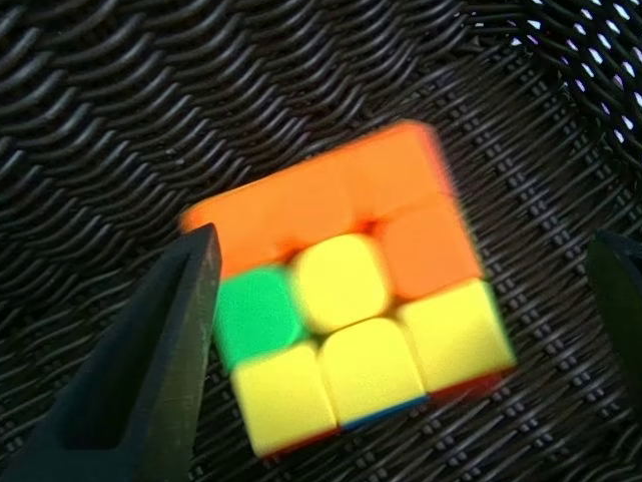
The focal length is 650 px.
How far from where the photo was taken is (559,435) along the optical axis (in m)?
0.18

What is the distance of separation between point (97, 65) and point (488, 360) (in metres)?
0.11

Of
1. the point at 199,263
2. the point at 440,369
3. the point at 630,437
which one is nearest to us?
the point at 199,263

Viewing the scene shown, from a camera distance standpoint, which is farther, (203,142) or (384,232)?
(203,142)

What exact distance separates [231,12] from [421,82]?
0.261ft

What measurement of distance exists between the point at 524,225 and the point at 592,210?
0.02 metres

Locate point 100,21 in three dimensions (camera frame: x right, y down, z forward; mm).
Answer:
(-45, -45, 138)

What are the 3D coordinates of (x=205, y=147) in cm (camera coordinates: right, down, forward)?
(-3.3, -2.6, 18.8)

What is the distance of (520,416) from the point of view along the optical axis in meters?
0.19

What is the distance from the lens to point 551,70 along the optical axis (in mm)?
212

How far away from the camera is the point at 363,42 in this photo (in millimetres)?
194

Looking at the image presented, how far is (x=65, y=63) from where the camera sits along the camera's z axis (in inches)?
5.57

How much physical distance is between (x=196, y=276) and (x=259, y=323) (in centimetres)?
3.2

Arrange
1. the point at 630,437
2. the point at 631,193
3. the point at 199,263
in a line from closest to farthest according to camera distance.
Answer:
the point at 199,263 → the point at 630,437 → the point at 631,193

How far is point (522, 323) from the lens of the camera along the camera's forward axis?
193mm

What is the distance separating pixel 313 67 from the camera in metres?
0.19

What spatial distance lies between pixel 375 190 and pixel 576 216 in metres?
0.09

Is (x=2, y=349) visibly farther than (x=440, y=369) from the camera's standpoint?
Yes

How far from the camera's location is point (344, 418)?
130mm

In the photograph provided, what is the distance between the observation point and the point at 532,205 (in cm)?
20.2

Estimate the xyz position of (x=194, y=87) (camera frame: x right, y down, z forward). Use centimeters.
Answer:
(-3.2, -3.9, 16.9)

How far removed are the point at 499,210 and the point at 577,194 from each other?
1.01 inches
